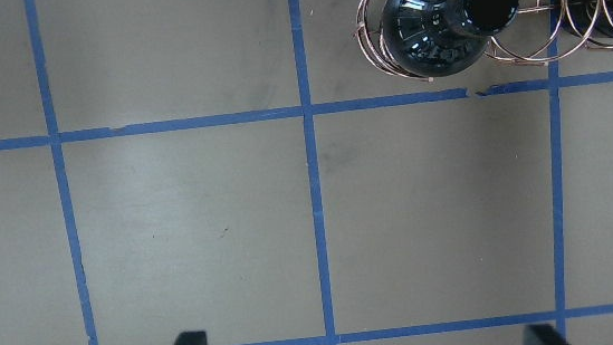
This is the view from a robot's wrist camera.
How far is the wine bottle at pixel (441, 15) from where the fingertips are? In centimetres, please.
Measured from the fingertips, the wine bottle at pixel (441, 15) is 18.5 cm away.
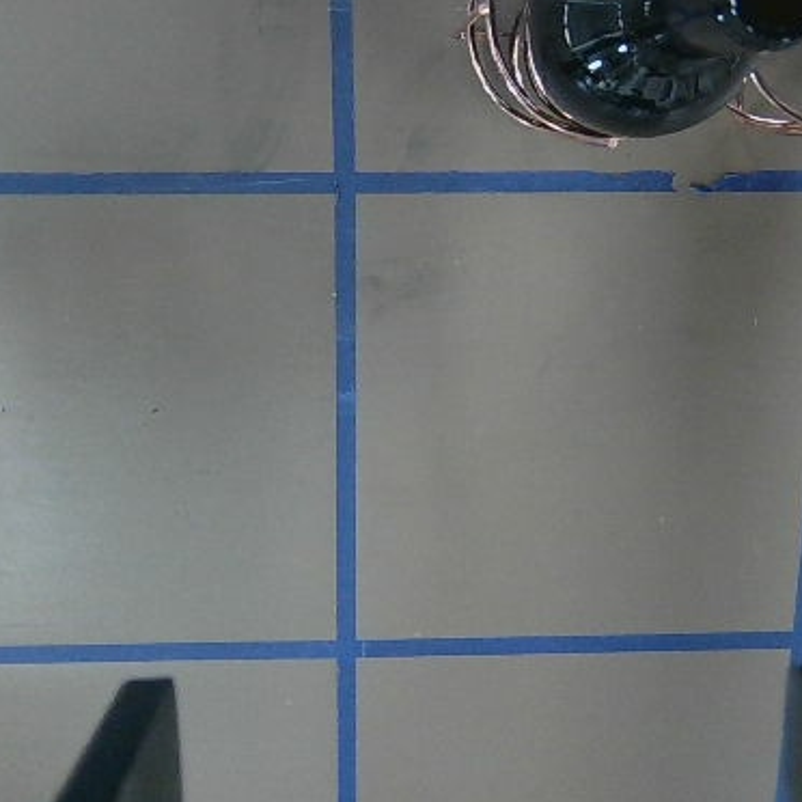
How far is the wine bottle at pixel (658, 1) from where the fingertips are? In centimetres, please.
Measured from the fingertips, the wine bottle at pixel (658, 1) is 17.9 cm away.
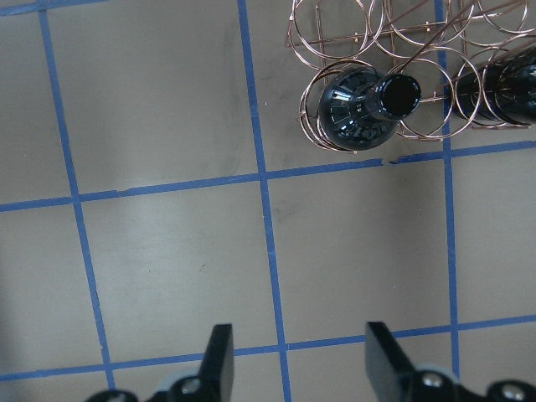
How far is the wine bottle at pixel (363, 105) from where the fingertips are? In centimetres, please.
Measured from the fingertips, the wine bottle at pixel (363, 105) is 18.9 cm away.
